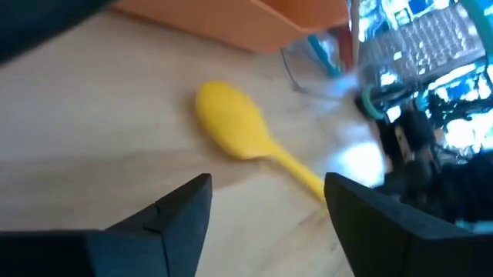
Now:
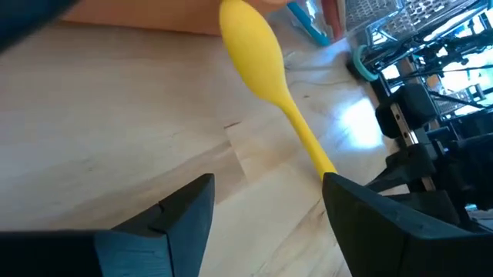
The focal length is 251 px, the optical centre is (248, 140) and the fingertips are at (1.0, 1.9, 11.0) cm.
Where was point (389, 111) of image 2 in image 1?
[392, 133]
